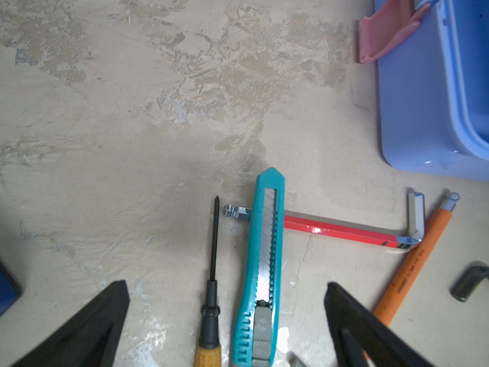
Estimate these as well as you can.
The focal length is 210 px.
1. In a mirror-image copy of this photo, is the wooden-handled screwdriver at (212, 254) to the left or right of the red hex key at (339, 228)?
Right.
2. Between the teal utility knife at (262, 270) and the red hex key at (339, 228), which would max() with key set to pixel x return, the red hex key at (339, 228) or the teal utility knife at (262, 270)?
The red hex key.
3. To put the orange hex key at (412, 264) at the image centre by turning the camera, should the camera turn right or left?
Right.
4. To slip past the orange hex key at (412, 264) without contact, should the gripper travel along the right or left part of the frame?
Left.
